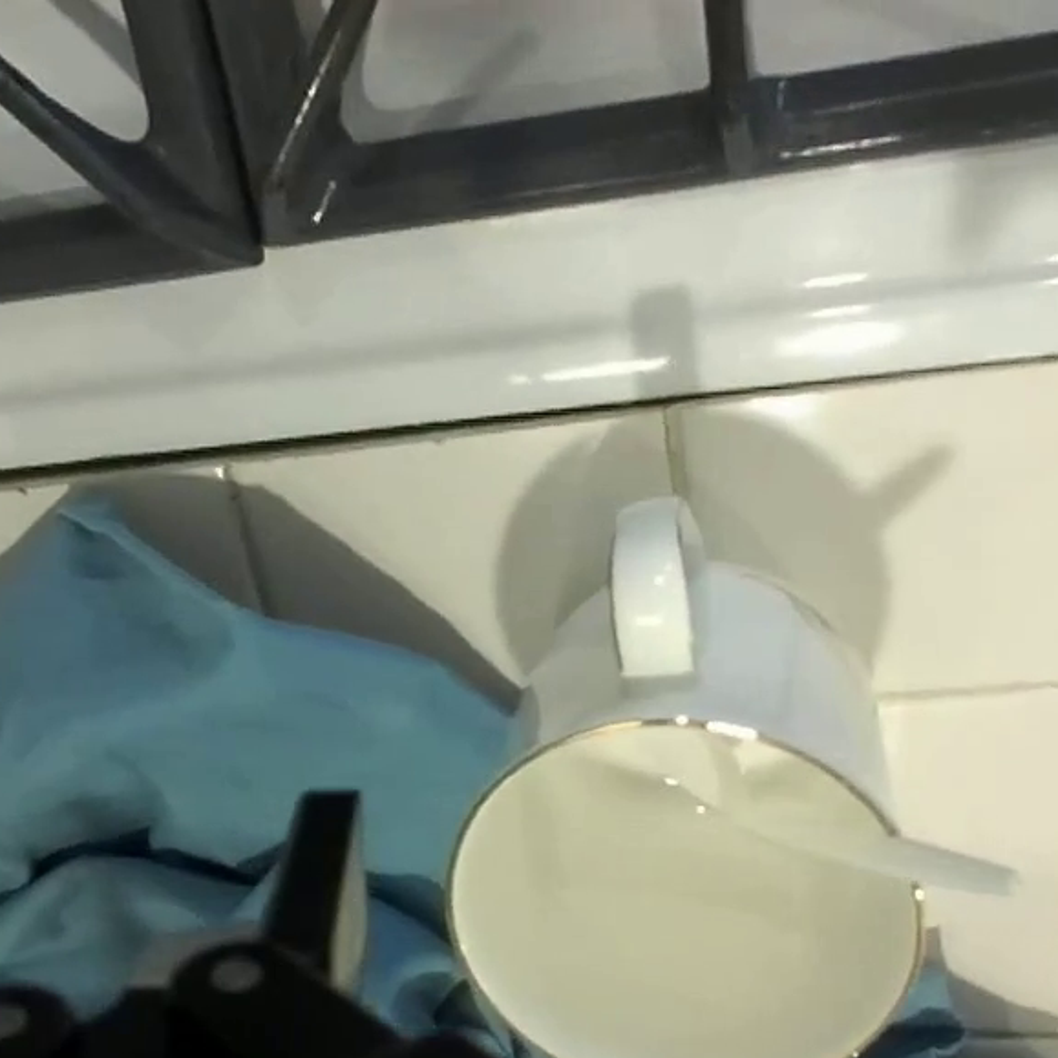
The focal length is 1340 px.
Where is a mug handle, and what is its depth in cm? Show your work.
Pixel: (660, 550)
Opposite edges: (657, 497), (657, 677)
Size in the image = 677 - 497 = 180 px
Real size ~ 3.3 cm
Depth = focal length * real size / size in the image = 1340 * 3.3 / 180 = 24.6 cm
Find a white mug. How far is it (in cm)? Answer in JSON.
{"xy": [684, 901], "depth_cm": 29.3}
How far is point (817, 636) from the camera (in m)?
0.28
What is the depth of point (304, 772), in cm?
34.6
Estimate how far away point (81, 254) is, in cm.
31.1
